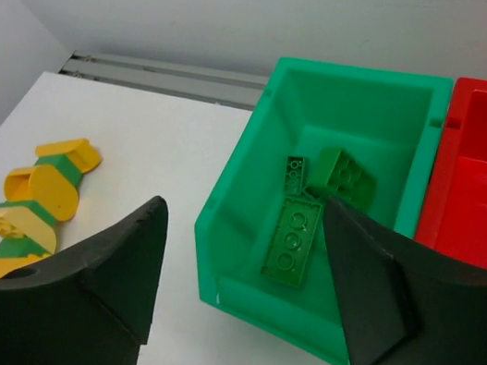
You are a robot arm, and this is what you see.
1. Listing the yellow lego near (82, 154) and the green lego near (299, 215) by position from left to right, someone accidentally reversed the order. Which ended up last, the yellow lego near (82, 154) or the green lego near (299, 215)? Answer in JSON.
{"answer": "the yellow lego"}
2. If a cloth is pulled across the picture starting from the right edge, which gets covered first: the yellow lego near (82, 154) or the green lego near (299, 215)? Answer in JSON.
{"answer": "the green lego"}
